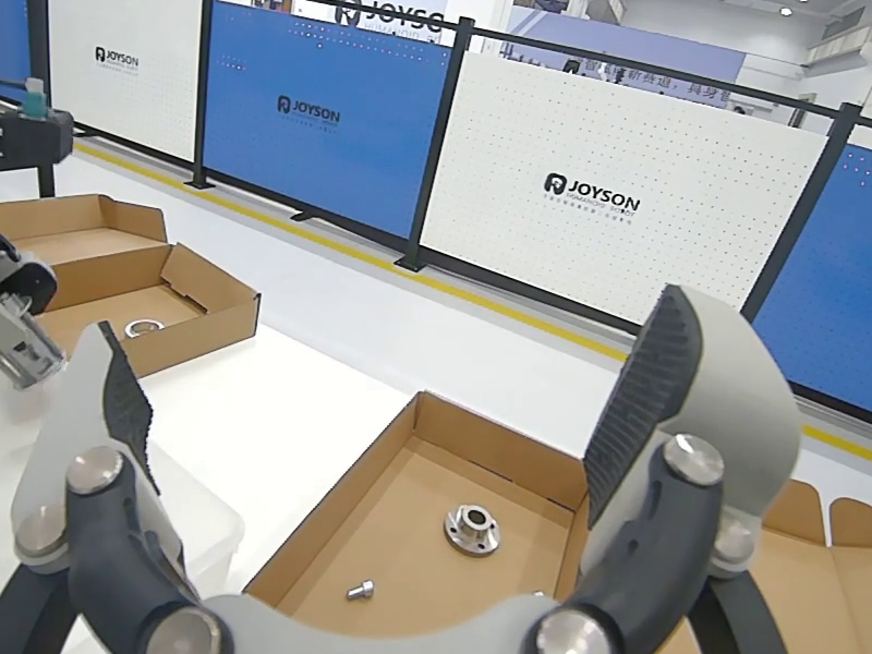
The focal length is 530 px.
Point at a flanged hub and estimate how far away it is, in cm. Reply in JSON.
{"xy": [473, 532], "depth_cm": 47.1}
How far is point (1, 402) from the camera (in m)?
0.470
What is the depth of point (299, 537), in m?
0.390
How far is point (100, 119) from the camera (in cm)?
221.0
